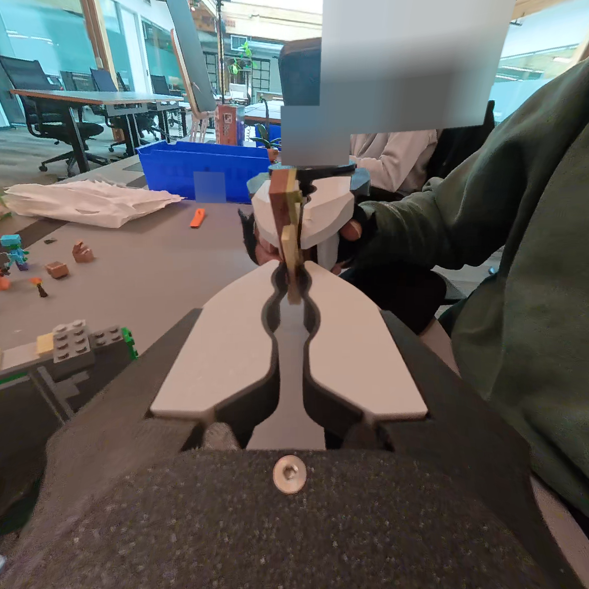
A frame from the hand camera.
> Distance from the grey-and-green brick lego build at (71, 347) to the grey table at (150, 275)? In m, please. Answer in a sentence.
They're about 0.230 m apart.
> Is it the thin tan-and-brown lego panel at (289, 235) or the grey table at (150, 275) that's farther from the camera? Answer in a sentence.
The grey table, it's more distant.
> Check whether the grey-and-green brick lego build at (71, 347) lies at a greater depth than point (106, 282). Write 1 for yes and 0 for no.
0
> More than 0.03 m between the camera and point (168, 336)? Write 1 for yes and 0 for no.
1
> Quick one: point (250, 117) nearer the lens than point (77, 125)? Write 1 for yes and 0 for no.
1
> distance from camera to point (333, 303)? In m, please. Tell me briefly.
Looks like 0.098 m.
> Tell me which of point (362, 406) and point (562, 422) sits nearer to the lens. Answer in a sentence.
Pretty sure it's point (362, 406).
